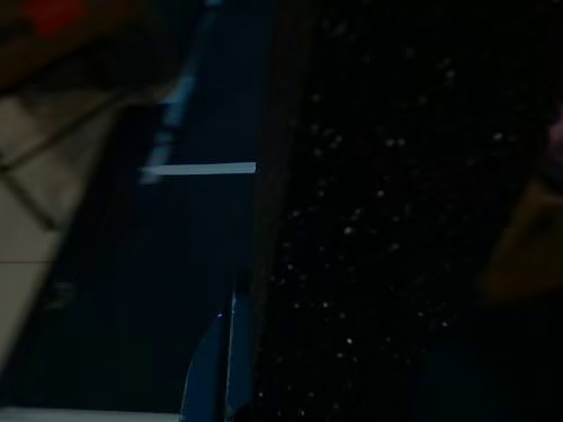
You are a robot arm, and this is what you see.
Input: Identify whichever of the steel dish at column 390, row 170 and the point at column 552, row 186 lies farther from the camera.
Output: steel dish not visible
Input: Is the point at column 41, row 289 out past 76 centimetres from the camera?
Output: yes
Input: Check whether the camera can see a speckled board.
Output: yes
